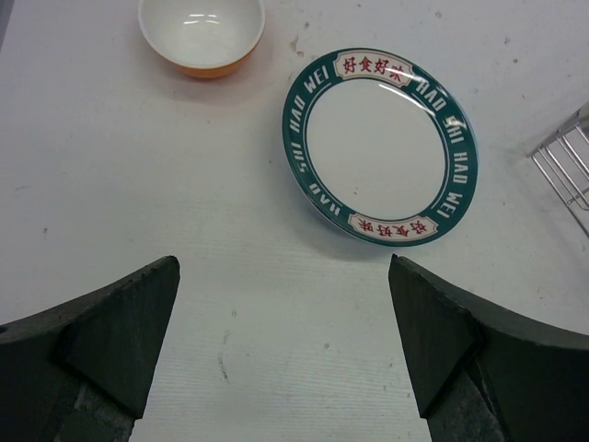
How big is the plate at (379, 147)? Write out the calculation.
Physical size ≈ 19.7 cm
Edges: (303, 71), (456, 224)
Size in the image = √((456 - 303)² + (224 - 71)²) = 216 px
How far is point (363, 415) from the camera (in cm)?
33.0
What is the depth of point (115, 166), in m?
0.349
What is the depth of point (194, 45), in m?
0.372
